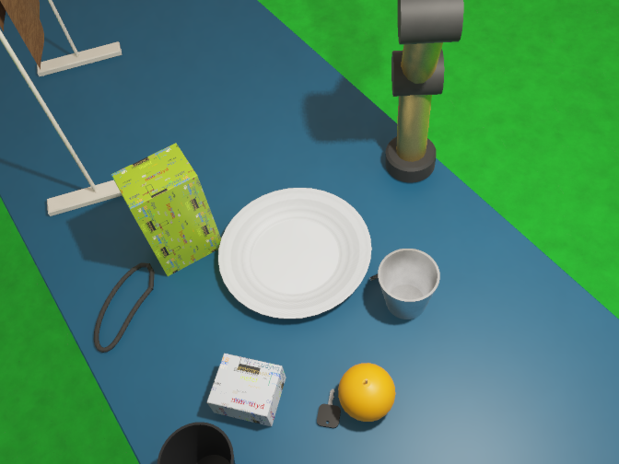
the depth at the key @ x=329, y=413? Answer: Estimated at 77.0 cm.
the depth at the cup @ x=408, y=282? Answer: Estimated at 85.6 cm.
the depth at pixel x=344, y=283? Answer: Estimated at 85.8 cm.
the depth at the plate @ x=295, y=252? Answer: Estimated at 90.4 cm.
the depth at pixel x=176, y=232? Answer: Estimated at 84.3 cm.
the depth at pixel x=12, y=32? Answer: Estimated at 126.0 cm.
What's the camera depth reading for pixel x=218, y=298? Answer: Approximately 87.8 cm.
